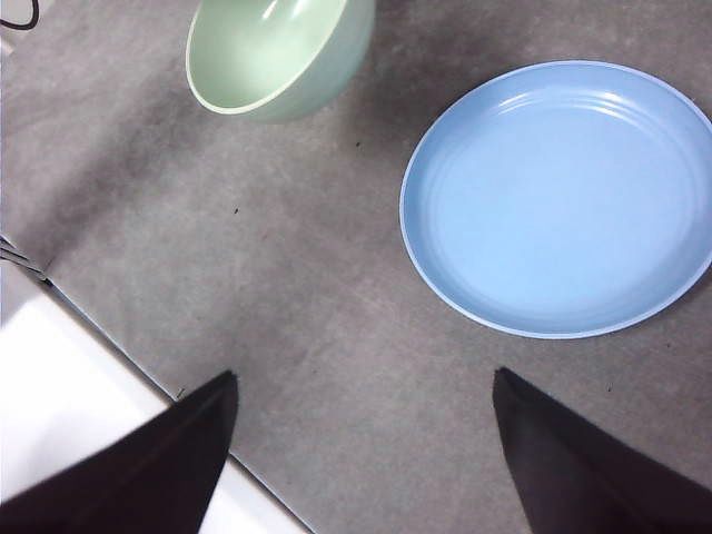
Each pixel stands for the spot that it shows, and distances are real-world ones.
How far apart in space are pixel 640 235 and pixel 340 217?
213mm

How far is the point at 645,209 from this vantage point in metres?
0.33

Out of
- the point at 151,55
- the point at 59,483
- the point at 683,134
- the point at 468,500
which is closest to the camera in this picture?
the point at 59,483

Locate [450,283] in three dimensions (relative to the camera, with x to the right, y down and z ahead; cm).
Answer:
(5.9, 1.2, 34.6)

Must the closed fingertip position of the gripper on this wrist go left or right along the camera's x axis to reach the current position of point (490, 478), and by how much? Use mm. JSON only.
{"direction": "right", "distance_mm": 74}

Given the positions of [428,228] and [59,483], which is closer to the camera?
[59,483]

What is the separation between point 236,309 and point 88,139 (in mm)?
303

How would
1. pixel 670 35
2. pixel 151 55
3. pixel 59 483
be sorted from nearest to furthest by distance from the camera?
pixel 59 483
pixel 670 35
pixel 151 55

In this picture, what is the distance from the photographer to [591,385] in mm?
301

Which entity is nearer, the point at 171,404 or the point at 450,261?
the point at 450,261

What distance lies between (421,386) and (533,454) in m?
0.24

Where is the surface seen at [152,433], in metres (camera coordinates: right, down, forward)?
(-0.038, 0.030, 0.090)

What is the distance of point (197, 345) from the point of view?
0.41 meters

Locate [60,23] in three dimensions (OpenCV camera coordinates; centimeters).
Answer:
(-40.4, -32.2, 66.7)

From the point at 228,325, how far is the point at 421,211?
17.8 cm

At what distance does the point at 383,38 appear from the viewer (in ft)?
1.50

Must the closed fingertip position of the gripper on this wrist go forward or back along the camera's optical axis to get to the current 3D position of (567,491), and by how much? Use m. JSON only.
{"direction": "back", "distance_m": 0.037}

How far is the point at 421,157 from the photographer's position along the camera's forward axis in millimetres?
379

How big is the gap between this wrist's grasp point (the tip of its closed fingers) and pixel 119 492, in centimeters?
6.2

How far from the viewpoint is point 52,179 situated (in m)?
0.55

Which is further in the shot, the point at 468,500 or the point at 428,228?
the point at 428,228

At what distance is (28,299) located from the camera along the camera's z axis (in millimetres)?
493

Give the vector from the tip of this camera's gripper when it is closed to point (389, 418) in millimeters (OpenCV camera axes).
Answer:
(16, 73, 211)

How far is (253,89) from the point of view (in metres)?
0.36

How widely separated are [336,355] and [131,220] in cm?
26.1

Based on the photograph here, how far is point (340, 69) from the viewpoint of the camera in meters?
0.30

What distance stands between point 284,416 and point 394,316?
0.351ft
